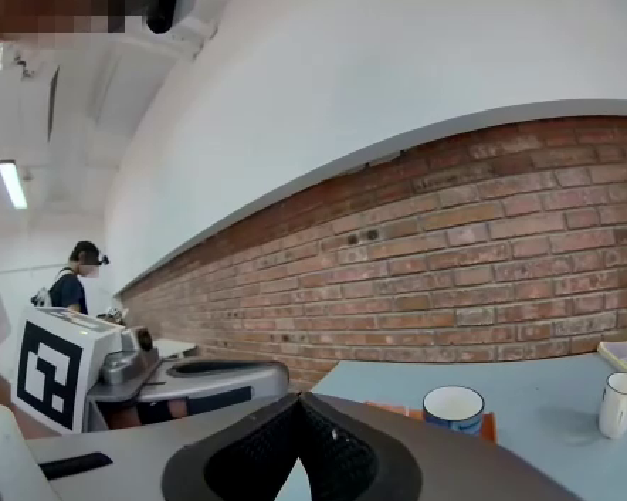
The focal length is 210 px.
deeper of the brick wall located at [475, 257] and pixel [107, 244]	pixel [107, 244]
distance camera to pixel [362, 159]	641 millimeters
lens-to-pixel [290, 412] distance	82 millimeters
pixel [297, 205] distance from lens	854 millimeters
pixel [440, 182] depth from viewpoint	588 millimeters
